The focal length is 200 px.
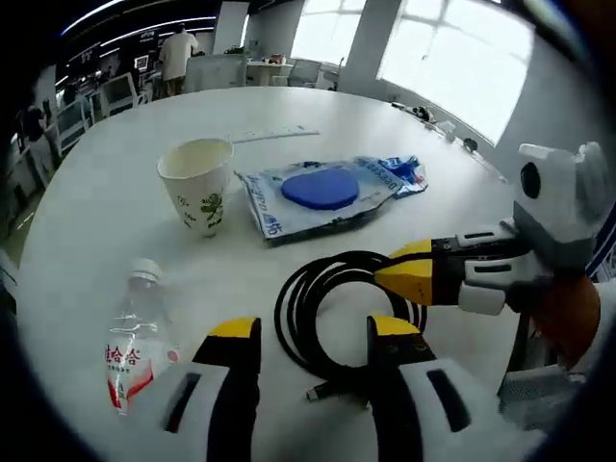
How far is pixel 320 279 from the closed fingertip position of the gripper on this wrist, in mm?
30

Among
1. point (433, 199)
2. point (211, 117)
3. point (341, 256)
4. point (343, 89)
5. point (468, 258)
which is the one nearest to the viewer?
point (468, 258)

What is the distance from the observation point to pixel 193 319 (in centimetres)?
13.2

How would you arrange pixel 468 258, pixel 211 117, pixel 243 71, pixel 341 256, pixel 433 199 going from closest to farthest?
pixel 468 258
pixel 341 256
pixel 433 199
pixel 211 117
pixel 243 71

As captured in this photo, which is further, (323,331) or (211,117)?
(211,117)

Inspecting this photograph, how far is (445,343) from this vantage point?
15.7cm

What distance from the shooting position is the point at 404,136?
0.62 meters

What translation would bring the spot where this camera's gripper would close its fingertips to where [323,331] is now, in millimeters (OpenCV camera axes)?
(11, 34, 28)

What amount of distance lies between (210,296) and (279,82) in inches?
124.81

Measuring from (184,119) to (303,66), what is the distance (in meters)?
2.80

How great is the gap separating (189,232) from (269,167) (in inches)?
6.12

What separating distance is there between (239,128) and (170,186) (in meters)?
0.31

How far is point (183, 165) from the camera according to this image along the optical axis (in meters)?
0.16

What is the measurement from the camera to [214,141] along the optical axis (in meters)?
0.17

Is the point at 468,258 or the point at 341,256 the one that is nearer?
the point at 468,258

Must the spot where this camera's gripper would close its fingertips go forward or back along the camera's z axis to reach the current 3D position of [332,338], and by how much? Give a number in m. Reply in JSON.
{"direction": "forward", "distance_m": 0.025}

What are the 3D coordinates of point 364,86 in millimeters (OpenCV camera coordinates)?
(712, -2025, 2300)

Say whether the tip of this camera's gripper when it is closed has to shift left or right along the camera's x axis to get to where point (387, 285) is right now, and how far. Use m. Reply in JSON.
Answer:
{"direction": "right", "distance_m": 0.055}

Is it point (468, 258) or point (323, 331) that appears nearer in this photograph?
point (468, 258)

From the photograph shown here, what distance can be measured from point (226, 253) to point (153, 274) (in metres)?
0.08

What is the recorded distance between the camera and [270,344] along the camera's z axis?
0.446 ft

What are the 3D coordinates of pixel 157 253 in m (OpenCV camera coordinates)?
(-0.158, 0.025, 0.158)

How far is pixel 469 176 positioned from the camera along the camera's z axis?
22.22 inches

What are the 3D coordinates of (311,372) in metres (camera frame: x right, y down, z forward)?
(-0.002, 0.110, 0.126)

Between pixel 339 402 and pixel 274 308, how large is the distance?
0.310 feet

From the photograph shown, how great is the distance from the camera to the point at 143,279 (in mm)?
104

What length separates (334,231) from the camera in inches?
9.08
